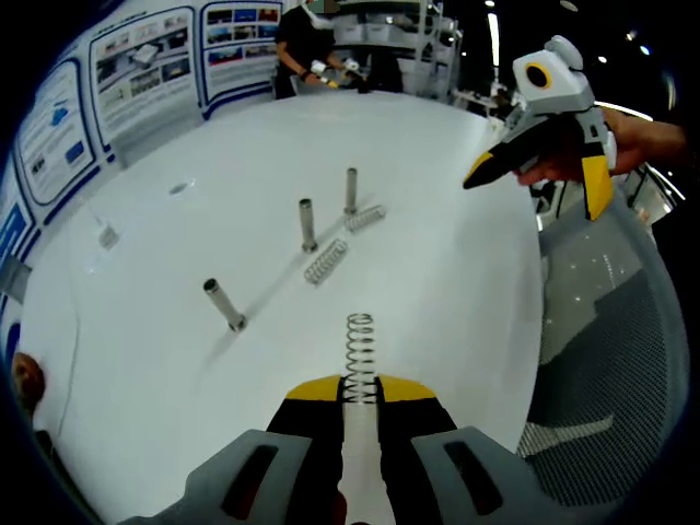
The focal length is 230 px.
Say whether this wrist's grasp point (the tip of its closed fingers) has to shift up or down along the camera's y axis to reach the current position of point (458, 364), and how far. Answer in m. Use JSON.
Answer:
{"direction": "down", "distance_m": 0.021}

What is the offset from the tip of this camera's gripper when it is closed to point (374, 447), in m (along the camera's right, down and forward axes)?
(0.010, 0.065, 0.008)

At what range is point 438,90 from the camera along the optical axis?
226.8cm

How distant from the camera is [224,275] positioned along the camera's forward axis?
21.2cm

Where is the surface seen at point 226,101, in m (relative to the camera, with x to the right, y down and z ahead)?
(-1.192, -1.558, 1.511)

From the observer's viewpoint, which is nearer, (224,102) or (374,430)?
(374,430)

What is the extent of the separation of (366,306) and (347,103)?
982 millimetres

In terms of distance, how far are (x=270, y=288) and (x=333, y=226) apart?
0.338ft

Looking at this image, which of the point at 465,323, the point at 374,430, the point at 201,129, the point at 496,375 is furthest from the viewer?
the point at 201,129

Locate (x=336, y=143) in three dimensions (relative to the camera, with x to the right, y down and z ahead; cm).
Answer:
(-3.9, -26.6, 44.8)

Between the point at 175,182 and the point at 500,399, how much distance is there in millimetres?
606

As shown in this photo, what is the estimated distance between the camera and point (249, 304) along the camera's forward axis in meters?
0.193

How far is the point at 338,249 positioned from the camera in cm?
23.1

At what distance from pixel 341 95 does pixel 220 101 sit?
1.365m

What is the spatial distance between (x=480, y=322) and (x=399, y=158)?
0.346 metres

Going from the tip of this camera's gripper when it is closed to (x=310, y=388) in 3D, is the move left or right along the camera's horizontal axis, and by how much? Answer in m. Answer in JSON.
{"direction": "left", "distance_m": 0.022}

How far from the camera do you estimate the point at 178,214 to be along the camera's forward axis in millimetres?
276

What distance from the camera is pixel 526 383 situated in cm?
14.7

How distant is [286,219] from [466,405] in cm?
27.1

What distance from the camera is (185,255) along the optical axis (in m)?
0.226

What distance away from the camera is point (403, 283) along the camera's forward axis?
217mm

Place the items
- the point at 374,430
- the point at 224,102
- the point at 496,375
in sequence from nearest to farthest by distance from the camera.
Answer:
the point at 374,430, the point at 496,375, the point at 224,102

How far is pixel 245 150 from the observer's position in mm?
431

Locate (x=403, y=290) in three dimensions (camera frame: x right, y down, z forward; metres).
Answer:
(0.045, 0.021, 0.212)

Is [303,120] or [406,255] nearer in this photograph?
[406,255]

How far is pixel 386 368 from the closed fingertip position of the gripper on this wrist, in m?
0.056

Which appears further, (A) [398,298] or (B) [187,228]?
(B) [187,228]
